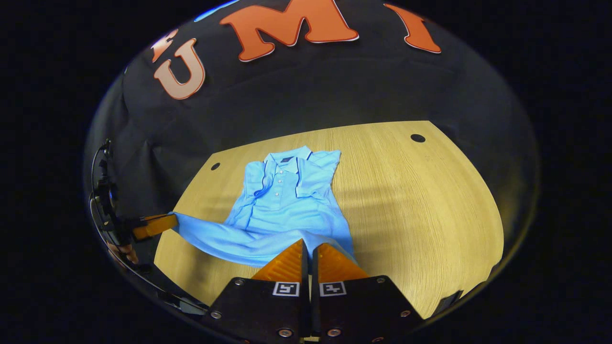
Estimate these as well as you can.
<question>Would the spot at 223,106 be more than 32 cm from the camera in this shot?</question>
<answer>yes</answer>
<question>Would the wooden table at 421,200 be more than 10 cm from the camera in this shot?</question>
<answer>yes</answer>
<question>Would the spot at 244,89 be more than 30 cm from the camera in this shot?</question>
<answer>yes</answer>
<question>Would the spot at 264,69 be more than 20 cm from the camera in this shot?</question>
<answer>yes</answer>
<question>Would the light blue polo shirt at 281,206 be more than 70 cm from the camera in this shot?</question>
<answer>no</answer>
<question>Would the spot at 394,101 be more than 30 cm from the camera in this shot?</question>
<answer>yes</answer>
